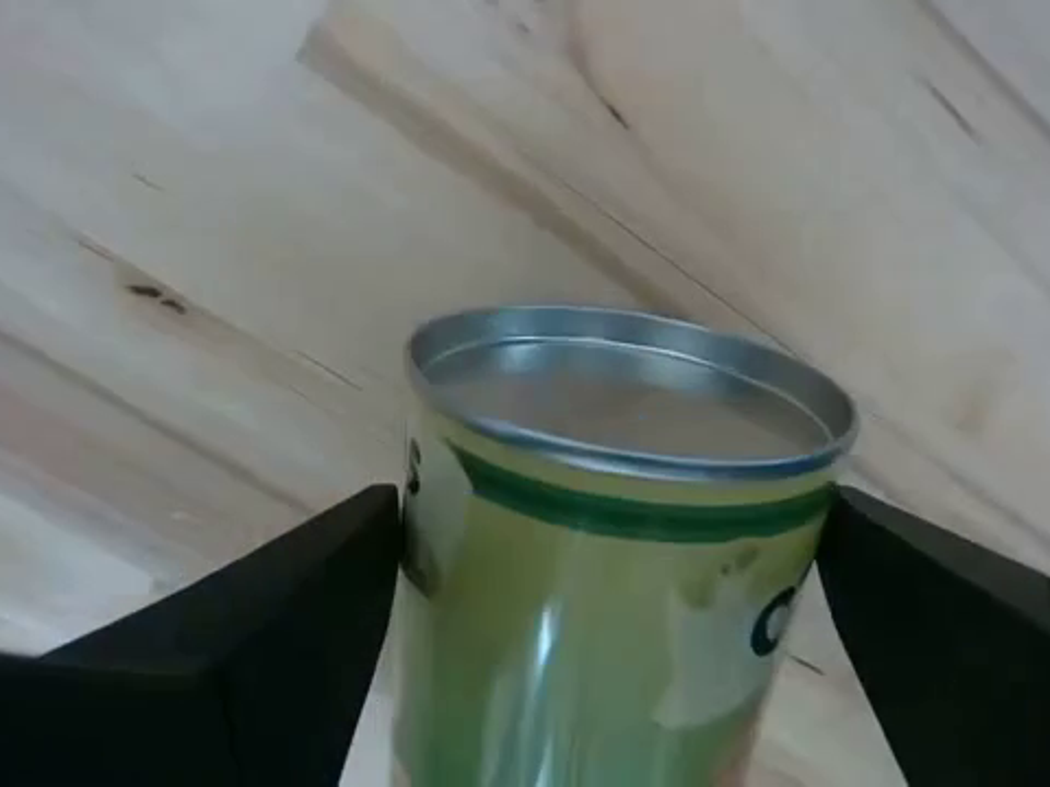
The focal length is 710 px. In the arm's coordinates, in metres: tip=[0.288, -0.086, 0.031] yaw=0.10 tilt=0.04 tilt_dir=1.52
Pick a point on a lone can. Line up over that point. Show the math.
Lone can: pixel (613, 545)
Spot straight below the gripper: (611, 516)
Offset right in the image ≈ -0.003 m
Offset up in the image ≈ 0.010 m, after correcting for the viewing angle (in raw pixels, the point is below the landing spot)
Image right, in the arm's axes = (cos(yaw), sin(yaw)) = (cos(0.10), sin(0.10)) = (0.995, 0.100)
Image up, in the arm's axes = (-sin(yaw), cos(yaw)) = (-0.100, 0.995)
Move = offset right × image right + offset up × image up = -0.003 × (0.995, 0.100) + 0.010 × (-0.100, 0.995) = (-0.004, 0.010) m
Goal = tip + move = (0.288, -0.086) + (-0.004, 0.010) = (0.284, -0.076) m
Distance to move = √((-0.004)² + 0.010²) = 0.011 m
Lined up before the move (within 0.02 m)? 0.011 < 0.02, so yes
